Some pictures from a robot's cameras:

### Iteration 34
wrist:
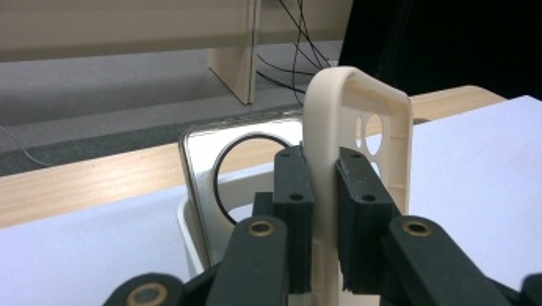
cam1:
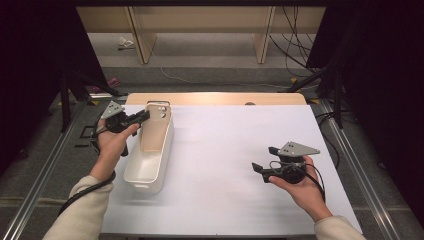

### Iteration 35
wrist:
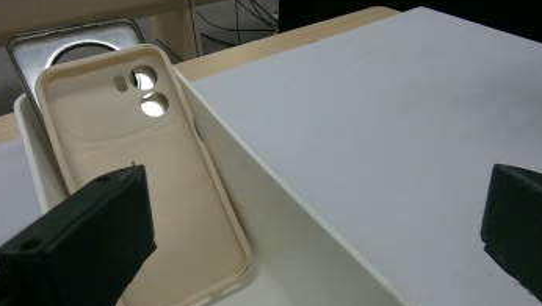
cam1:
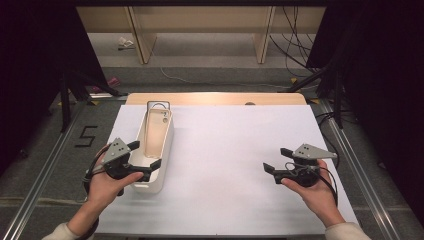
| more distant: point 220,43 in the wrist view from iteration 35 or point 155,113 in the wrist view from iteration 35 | point 220,43 in the wrist view from iteration 35 |
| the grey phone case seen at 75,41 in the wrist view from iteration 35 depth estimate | 23 cm |
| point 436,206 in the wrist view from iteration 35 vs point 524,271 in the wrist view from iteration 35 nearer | point 524,271 in the wrist view from iteration 35 |
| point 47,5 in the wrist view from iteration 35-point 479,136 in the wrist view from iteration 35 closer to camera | point 479,136 in the wrist view from iteration 35 |
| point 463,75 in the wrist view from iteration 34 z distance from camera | 121 cm |
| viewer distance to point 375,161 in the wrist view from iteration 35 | 31 cm |
